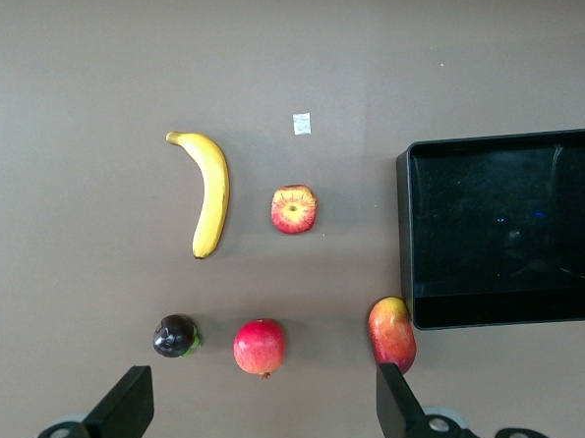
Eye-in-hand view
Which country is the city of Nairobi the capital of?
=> Kenya
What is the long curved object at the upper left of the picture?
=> Banana
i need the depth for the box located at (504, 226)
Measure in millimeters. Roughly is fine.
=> 568 millimetres
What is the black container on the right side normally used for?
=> Holding or carrying items
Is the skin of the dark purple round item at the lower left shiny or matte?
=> Shiny
